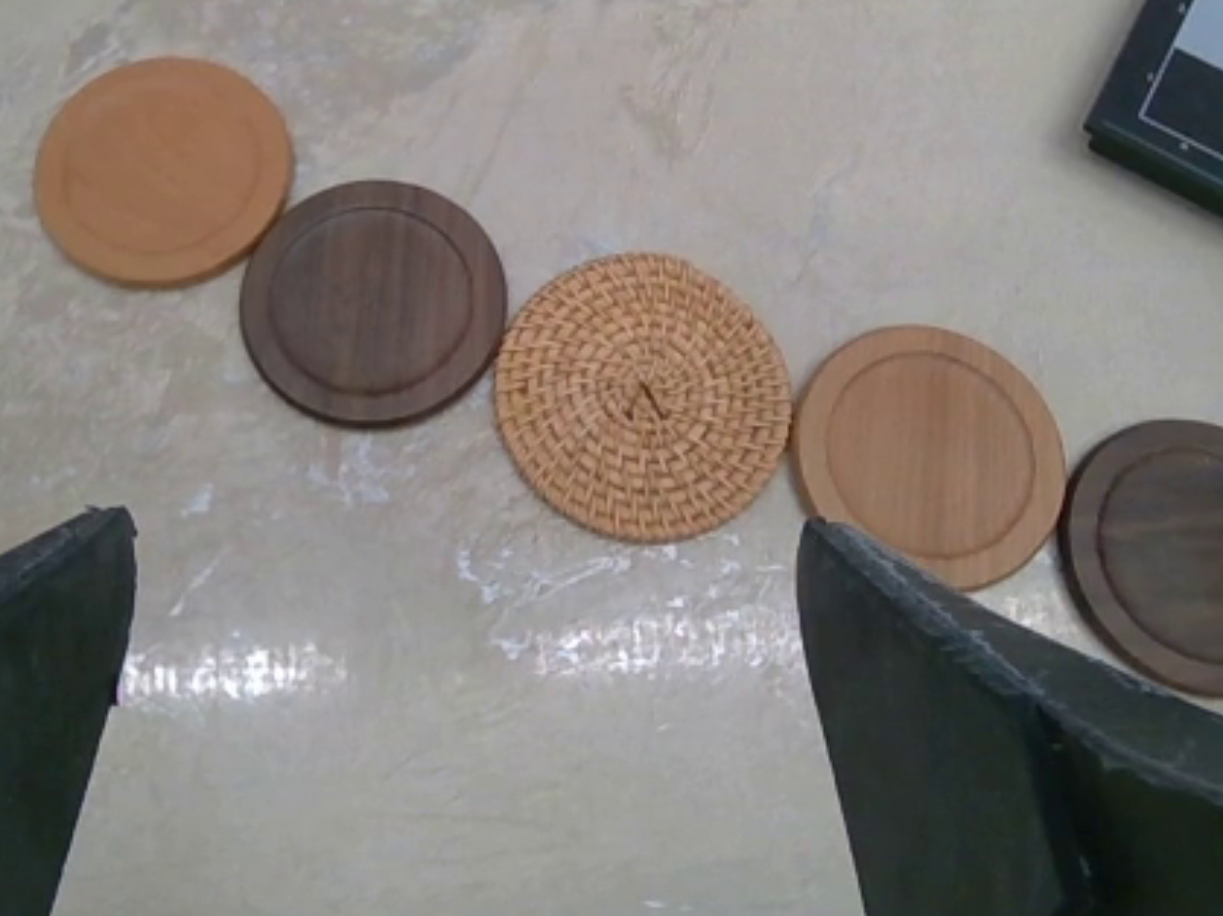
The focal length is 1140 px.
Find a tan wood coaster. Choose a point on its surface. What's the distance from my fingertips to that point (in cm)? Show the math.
Where the fingertips would meet: at (463, 544), depth ≈ 14.8 cm
Tan wood coaster: at (167, 158), depth ≈ 39.9 cm
Forward = object depth − fingertip depth = 39.9 − 14.8 = 25.1 cm
Right of the fingertips ≈ -11.8 cm
Down from the fingertips ≈ -9.4 cm
Total distance = √(forward² + right² + down²) = √(25.1² + (-11.8)² + (-9.4)²) = 29.3 cm
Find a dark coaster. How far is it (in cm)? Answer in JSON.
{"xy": [1192, 535], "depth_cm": 36.5}
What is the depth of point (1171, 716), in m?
0.084
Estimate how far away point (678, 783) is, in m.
0.340
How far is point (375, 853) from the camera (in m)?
0.331
